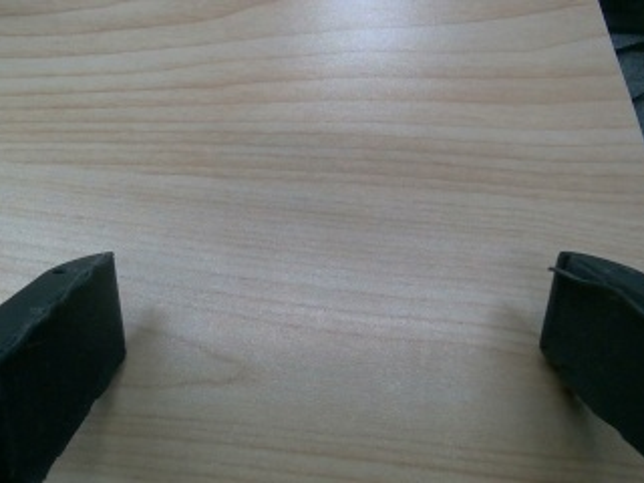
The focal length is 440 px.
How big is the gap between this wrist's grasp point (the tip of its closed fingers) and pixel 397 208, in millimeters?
23

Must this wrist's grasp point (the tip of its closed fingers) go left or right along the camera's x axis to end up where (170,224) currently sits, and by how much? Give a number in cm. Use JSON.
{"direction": "left", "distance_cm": 4.0}

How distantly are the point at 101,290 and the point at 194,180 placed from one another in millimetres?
48

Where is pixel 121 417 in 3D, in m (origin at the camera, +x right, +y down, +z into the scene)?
(-0.042, 0.037, 0.088)

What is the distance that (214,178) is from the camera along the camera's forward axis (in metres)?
0.116

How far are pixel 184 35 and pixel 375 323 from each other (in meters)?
0.111

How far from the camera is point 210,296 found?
0.101 metres

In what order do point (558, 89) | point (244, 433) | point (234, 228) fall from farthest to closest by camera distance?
point (558, 89), point (234, 228), point (244, 433)

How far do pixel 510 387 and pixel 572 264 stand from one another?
0.031 meters

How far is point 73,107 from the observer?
0.125 meters

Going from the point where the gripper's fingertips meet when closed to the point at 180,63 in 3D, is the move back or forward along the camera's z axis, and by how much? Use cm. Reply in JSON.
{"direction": "forward", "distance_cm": 2.2}

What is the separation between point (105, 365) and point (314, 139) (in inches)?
3.09

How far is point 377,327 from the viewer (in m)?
0.100

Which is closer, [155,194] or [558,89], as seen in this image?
[155,194]

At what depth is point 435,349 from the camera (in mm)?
98

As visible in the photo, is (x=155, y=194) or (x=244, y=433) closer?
(x=244, y=433)

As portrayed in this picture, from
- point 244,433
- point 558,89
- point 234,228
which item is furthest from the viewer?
point 558,89

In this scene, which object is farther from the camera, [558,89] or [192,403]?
[558,89]

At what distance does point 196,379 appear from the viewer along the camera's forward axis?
0.303ft

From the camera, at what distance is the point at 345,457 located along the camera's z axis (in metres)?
0.087

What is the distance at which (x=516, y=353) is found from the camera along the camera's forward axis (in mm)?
99

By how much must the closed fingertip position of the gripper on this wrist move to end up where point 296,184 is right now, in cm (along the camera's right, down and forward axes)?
(-0.9, -2.2, 0.3)

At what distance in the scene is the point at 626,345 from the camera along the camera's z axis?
6.9cm

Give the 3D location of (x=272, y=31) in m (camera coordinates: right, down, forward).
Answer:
(-0.016, -0.069, 0.143)

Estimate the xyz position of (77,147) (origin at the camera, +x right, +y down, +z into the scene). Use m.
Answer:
(-0.069, -0.026, 0.118)

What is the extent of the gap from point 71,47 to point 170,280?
0.301 feet

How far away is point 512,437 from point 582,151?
8.0 cm
